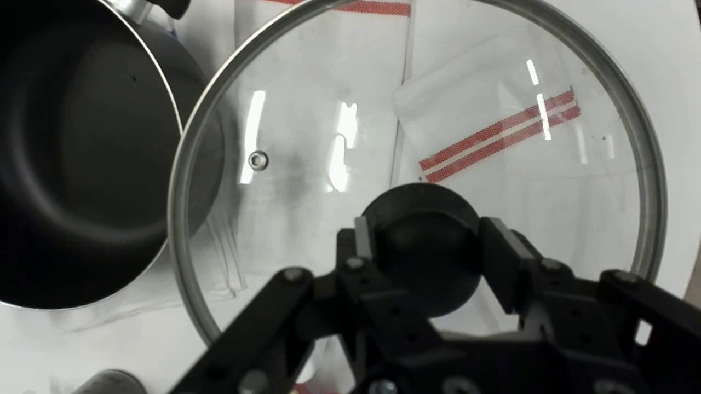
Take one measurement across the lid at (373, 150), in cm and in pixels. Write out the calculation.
Actual size ≈ 22.7 cm
Opposite edges: (171, 180), (645, 110)
Size in pixels = √((645 − 171)² + (180 − 110)²) = 479 px
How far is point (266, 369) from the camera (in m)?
0.088
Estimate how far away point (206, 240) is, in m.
0.398
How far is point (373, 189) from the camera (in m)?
0.374
